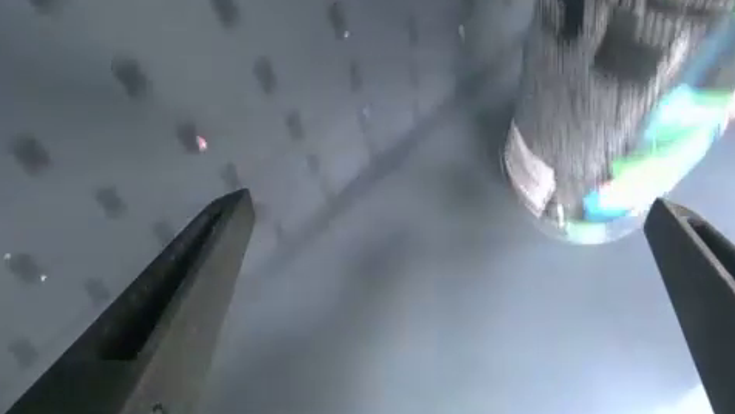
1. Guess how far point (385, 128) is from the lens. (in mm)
199 mm
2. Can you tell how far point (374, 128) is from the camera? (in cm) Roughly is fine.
19 cm
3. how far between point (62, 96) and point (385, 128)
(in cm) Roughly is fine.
12 cm
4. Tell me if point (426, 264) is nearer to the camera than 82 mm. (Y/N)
N
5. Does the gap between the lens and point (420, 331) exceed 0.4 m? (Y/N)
N
